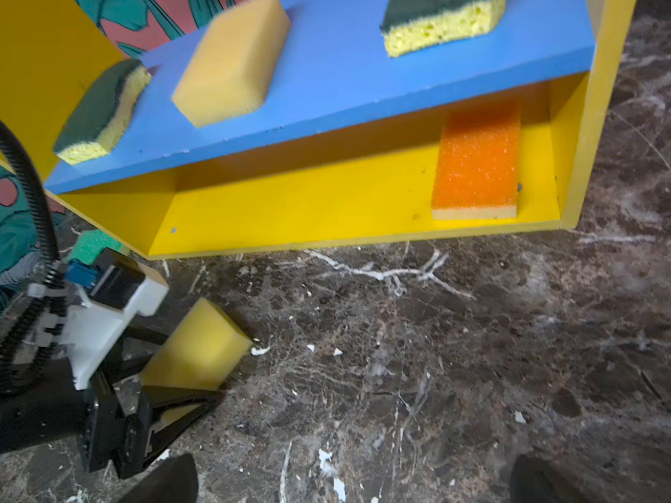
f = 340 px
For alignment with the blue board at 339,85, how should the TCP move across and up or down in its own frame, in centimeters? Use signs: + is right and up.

-0.4, 9.3

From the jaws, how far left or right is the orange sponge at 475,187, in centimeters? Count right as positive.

11.0

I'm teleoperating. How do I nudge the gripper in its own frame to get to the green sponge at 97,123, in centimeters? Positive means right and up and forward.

-23.7, 6.5, 29.6

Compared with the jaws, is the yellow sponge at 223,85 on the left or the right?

left

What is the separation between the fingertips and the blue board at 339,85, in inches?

8.8

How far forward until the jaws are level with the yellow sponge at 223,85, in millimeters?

221

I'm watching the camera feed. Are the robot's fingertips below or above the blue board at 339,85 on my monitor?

below

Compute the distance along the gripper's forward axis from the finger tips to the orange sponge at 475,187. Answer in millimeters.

232

